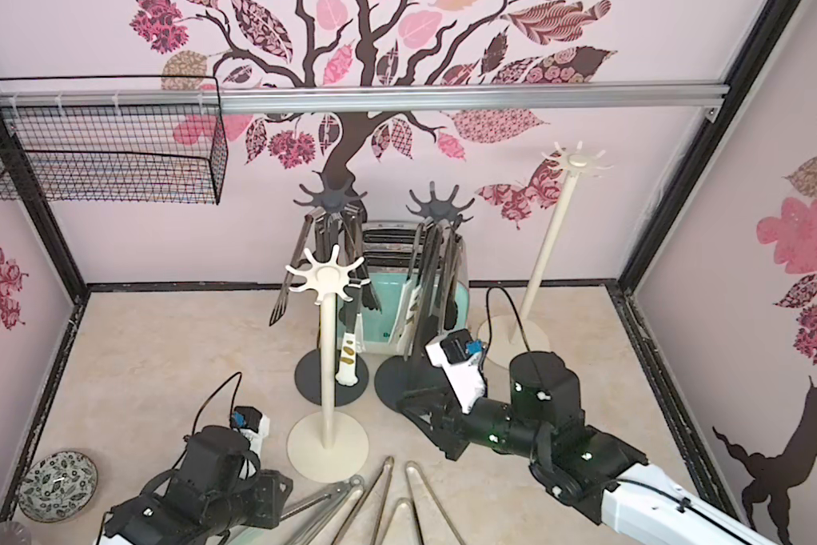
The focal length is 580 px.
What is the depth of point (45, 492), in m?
0.920
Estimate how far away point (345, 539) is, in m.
0.889
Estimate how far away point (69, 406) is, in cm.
103.8
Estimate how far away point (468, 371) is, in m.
0.656
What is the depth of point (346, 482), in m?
0.947
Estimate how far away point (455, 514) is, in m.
0.924
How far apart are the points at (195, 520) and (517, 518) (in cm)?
54.1
